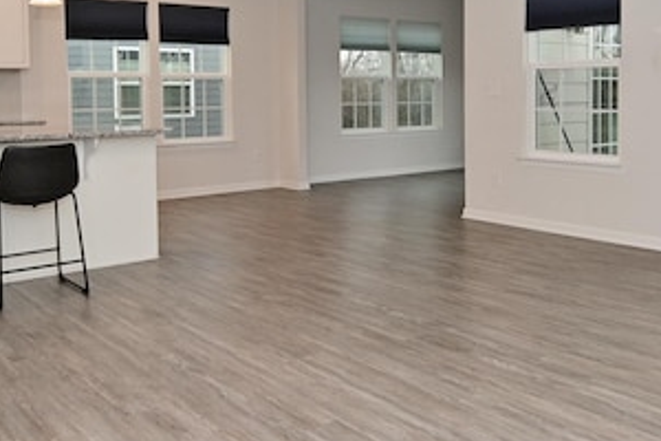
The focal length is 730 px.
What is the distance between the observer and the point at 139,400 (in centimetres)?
305

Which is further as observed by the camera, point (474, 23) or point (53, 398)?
point (474, 23)

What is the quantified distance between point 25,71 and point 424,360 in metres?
5.57

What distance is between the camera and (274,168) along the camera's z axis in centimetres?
937

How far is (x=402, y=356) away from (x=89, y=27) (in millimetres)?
5661

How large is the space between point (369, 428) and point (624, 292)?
2334mm

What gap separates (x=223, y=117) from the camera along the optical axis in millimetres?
8809

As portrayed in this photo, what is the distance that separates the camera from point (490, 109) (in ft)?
21.6

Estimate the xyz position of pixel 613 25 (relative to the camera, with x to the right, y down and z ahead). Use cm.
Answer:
(227, -156, 561)

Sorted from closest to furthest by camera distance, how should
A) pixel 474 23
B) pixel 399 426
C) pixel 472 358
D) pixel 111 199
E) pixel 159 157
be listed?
pixel 399 426 < pixel 472 358 < pixel 111 199 < pixel 474 23 < pixel 159 157

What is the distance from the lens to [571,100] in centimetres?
613

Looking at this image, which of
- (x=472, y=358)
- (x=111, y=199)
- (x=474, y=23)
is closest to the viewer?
(x=472, y=358)

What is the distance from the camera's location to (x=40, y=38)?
7.26 m

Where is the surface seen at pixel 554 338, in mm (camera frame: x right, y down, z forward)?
(1101, 564, 3651)

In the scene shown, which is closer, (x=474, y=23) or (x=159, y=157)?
(x=474, y=23)

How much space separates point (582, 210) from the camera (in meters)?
5.97

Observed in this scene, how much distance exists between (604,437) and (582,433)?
0.25ft

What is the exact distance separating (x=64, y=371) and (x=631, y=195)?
4246 millimetres

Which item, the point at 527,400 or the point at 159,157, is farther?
the point at 159,157

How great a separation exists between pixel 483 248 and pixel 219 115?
4298mm

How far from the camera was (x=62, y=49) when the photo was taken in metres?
7.42

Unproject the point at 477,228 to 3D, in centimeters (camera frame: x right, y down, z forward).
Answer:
(130, 5, 644)

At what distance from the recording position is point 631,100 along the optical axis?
217 inches
